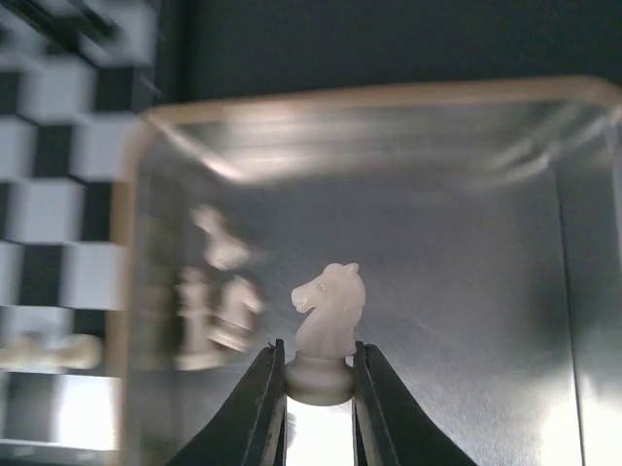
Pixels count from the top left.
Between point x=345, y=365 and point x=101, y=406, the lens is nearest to point x=345, y=365.
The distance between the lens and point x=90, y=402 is seven inches.
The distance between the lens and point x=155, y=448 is six inches.
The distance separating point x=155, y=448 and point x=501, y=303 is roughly six inches.
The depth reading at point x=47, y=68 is eight inches.
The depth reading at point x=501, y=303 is seven inches.
